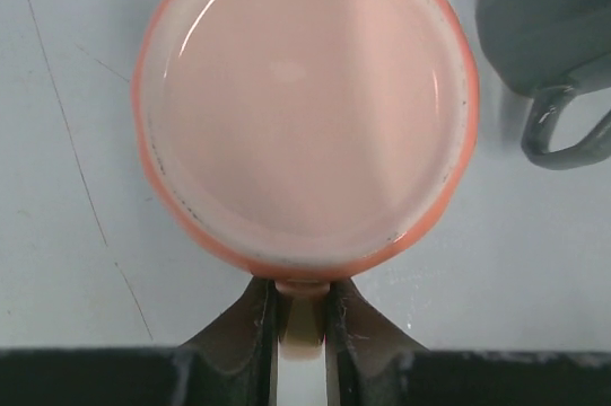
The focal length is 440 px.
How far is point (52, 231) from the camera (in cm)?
18.7
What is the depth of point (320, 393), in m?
0.216
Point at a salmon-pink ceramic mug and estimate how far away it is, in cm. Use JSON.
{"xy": [307, 95], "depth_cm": 9.9}
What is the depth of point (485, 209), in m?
0.221
